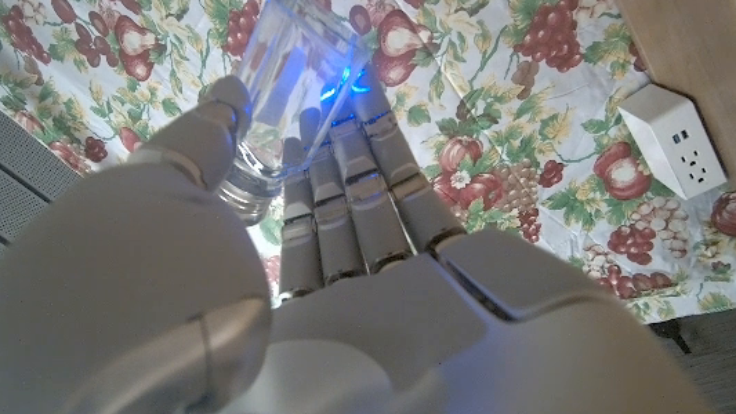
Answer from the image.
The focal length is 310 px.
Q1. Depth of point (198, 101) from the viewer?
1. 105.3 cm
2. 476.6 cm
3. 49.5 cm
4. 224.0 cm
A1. 3

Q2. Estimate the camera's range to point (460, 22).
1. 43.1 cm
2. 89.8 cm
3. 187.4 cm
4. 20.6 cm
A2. 1

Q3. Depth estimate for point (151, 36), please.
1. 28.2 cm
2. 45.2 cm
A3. 2

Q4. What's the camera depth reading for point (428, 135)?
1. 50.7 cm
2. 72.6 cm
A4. 1

